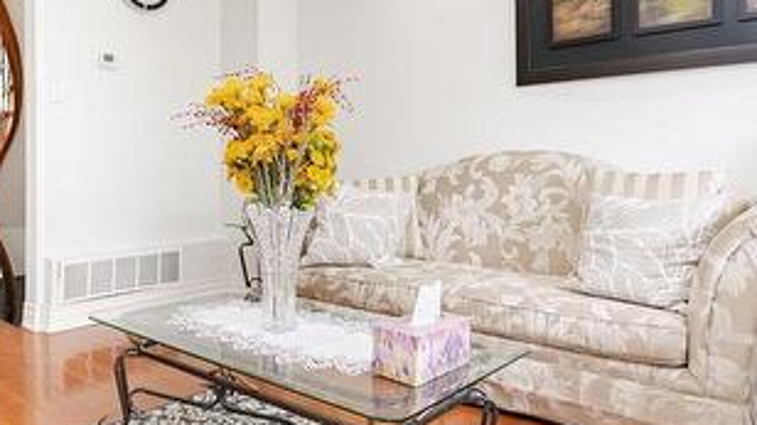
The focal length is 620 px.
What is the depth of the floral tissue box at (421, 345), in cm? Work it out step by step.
Edge pixels: (372, 350), (471, 350)
True span ≈ 25.7 cm
Span in pixels = 471 − 372 = 99 px
Depth = focal length × true span / span in pixels = 620 × 25.7 / 99 = 160.9 cm
